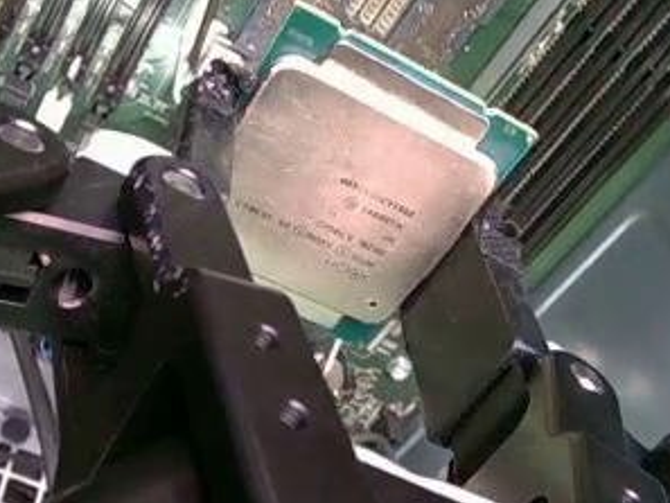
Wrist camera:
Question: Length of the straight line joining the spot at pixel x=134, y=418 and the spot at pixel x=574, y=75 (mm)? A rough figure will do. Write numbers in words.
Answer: One hundred seventy-three millimetres.

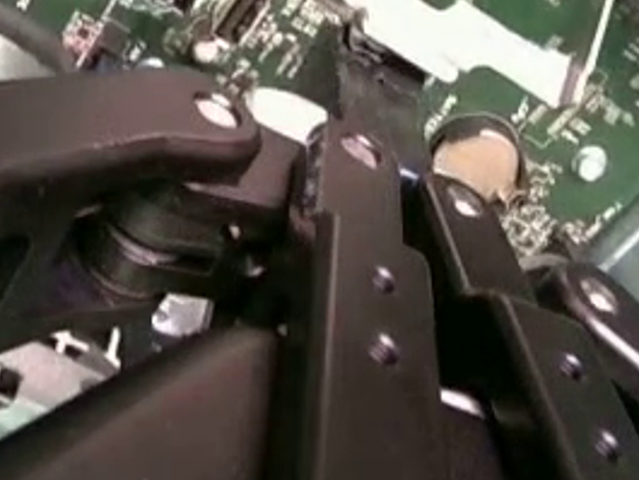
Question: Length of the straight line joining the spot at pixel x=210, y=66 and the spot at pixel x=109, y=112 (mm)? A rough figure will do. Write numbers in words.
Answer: One hundred four millimetres.

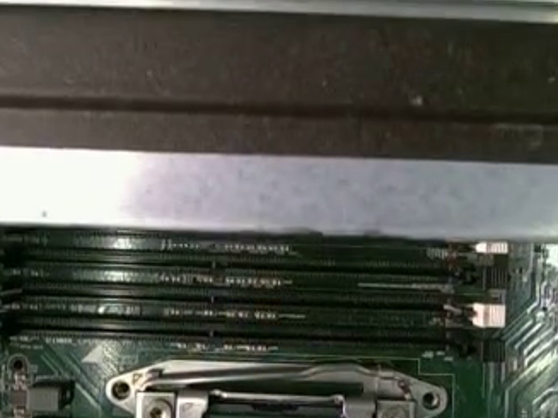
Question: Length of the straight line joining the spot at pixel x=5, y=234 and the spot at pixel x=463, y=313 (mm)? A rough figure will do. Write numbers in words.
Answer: One hundred thirty-six millimetres.

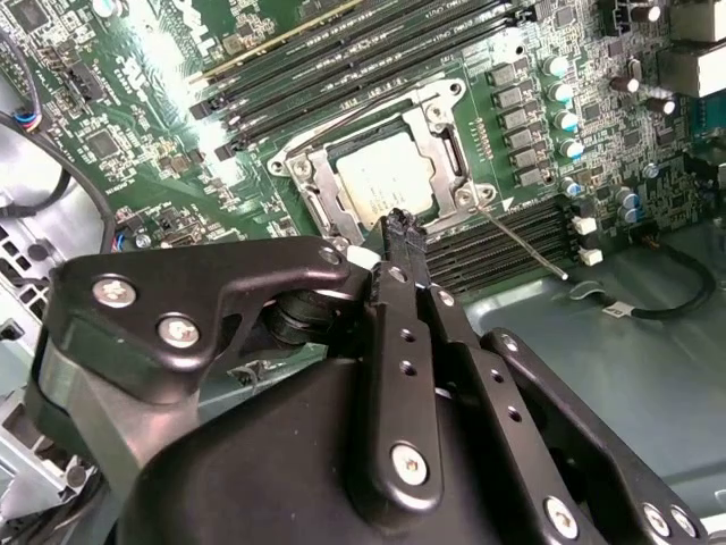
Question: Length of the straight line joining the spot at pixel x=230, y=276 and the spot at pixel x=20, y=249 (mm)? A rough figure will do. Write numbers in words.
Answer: Two hundred thirty-three millimetres.

